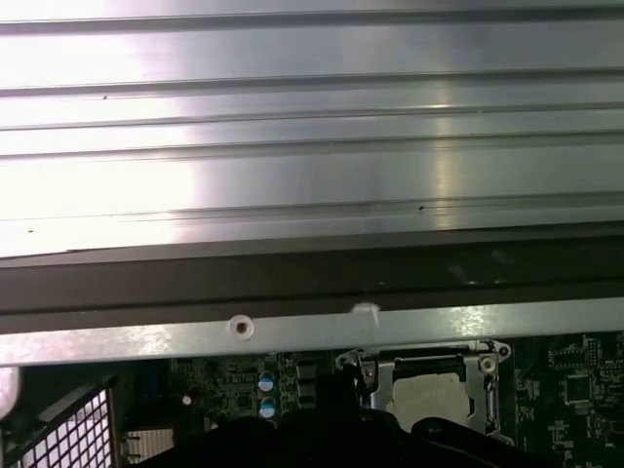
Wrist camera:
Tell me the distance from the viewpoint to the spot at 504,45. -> 0.24 m.
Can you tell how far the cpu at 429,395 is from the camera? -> 0.22 m.
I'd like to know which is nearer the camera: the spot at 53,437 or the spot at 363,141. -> The spot at 53,437.
